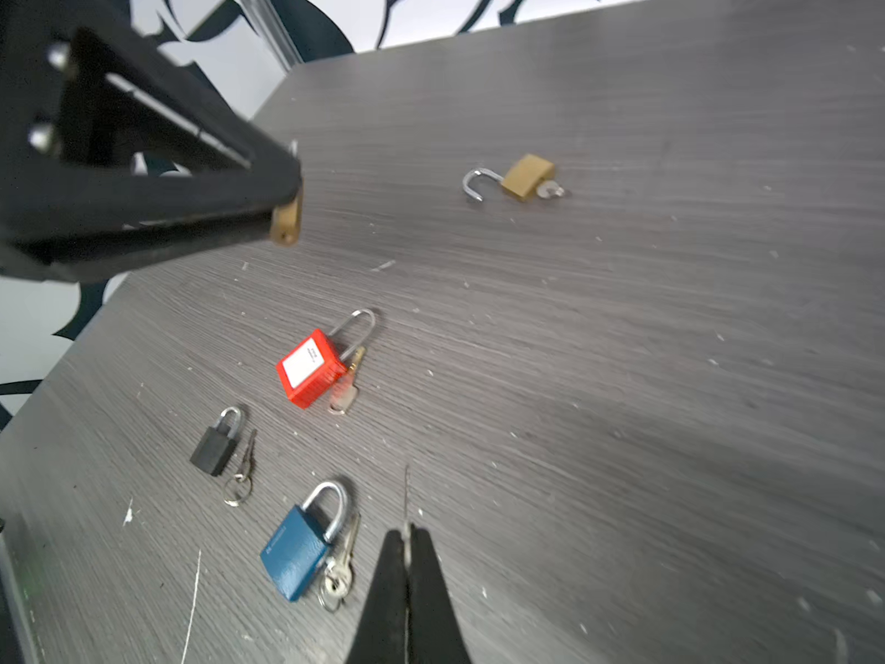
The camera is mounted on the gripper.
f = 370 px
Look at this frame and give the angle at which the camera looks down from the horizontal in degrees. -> 54 degrees
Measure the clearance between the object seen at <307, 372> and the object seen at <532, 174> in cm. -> 12.3 cm
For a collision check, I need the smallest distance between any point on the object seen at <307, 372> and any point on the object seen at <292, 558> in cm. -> 6.6 cm
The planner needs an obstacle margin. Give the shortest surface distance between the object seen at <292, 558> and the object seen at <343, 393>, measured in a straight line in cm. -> 5.2 cm
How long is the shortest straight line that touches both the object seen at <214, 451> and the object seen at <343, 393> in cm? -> 7.8 cm
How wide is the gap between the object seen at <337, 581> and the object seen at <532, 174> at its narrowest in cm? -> 23.5 cm
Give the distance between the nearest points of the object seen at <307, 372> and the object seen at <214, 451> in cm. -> 4.7 cm
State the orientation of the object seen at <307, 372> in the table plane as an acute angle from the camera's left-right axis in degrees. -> 36 degrees
